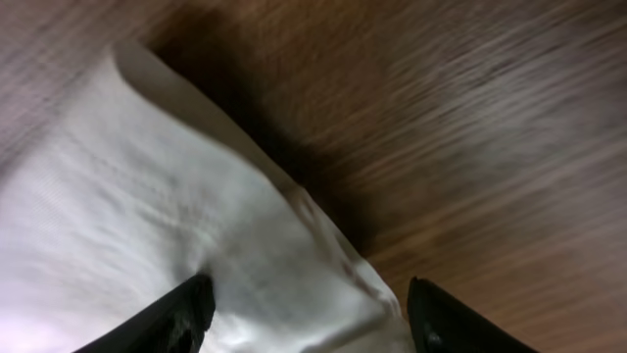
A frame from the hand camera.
Prompt: Estimate the straight-line distance from the gripper tips to the white cloth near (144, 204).
A: 10 centimetres B: 2 centimetres C: 3 centimetres D: 5 centimetres
Response: D

